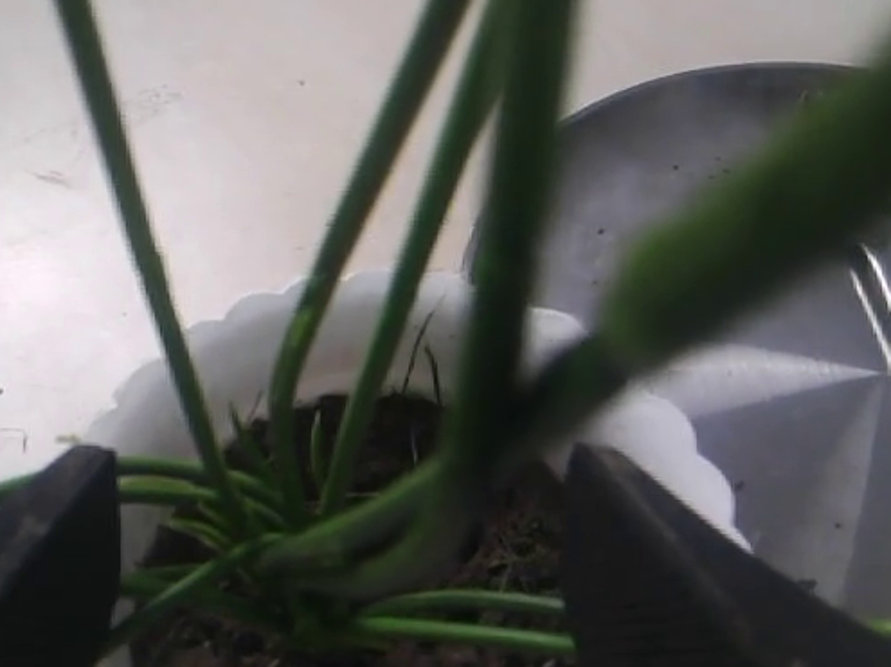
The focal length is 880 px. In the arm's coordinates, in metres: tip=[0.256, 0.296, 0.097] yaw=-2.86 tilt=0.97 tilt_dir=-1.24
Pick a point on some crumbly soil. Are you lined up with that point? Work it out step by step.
Crumbly soil: pixel (495, 655)
Going straight down, the gripper lands at: (358, 618)
Offset right in the image ≈ 0.026 m
Offset up in the image ≈ -0.005 m
Image right, in the arm's axes = (cos(yaw), sin(yaw)) = (cos(-2.86), sin(-2.86)) = (-0.961, -0.278)
Image up, in the arm's axes = (-sin(yaw), cos(yaw)) = (0.278, -0.961)
Move = offset right × image right + offset up × image up = 0.026 × (-0.961, -0.278) + (-0.005) × (0.278, -0.961) = (-0.026, -0.002) m
Goal = tip + move = (0.256, 0.296) + (-0.026, -0.002) = (0.230, 0.294) m
Length of the move = √((-0.026)² + (-0.002)²) = 0.026 m
Lined up (within 0.02 m)? 0.026 ≥ 0.02, so no
